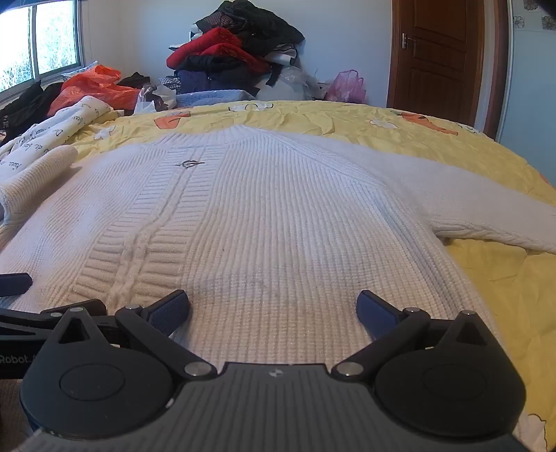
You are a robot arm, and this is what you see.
Guess how far the point at 96,164 is from the lens. -> It's about 0.321 m away.
Checking: how far is the point at 299,308 from the point at 413,107? -> 2.380 m or so.
Please estimate how far the point at 387,187 lies from the point at 203,184. -> The distance is about 0.180 m.
How much is the distance from the point at 451,164 to the point at 61,163? -> It's about 0.576 m.
Is the point at 451,164 nearer the camera than the point at 203,184, or is it the reverse? -> the point at 203,184
Is the point at 413,107 less than 4 m out from the lens? -> Yes
